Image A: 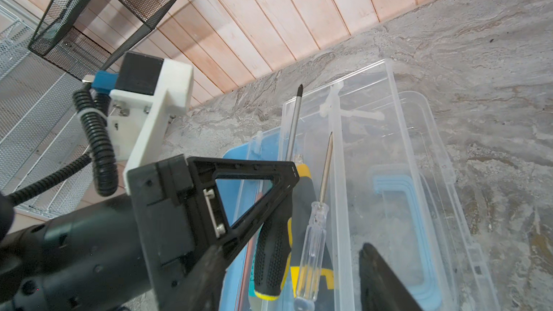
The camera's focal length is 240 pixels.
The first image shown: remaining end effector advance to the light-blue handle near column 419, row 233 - 114 mm
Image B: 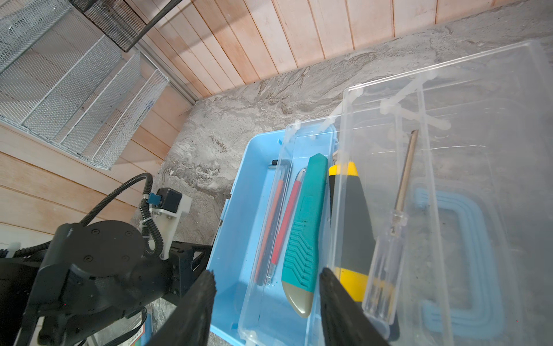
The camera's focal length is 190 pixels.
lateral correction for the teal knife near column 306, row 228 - 46 mm right
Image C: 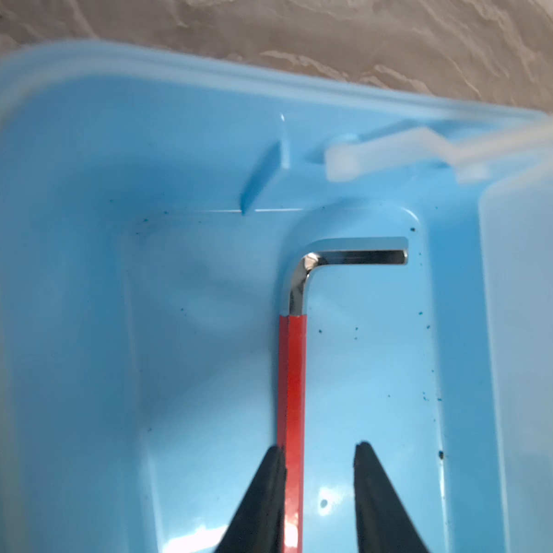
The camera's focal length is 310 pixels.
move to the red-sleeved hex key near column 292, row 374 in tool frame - 9 mm left; 0 mm up; 38 mm forward
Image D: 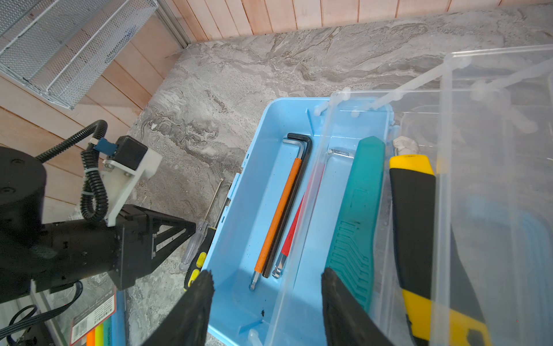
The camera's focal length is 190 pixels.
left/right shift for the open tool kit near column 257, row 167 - 5 mm left
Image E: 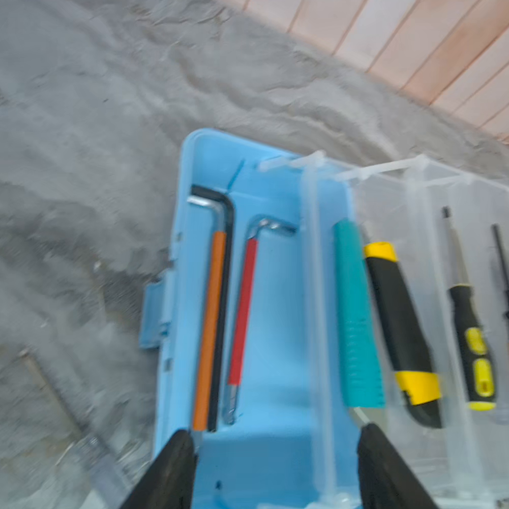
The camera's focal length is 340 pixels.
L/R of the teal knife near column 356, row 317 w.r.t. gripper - right
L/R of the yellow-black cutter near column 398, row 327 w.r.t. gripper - right
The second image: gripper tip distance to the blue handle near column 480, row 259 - 230 mm
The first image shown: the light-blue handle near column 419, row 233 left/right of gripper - right
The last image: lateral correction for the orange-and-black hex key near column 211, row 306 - left
